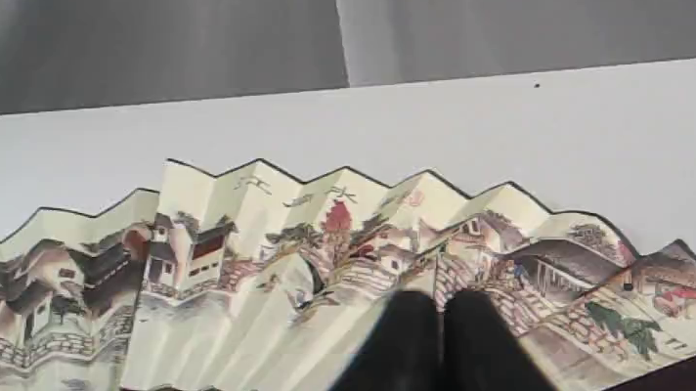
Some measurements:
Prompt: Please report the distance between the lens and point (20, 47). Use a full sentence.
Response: Measured from the camera, point (20, 47) is 146.9 cm away.

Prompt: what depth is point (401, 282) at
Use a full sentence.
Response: The camera sees point (401, 282) at a depth of 45.2 cm.

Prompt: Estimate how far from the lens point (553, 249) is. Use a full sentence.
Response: From where the picture was taken, point (553, 249) is about 45.7 cm away.

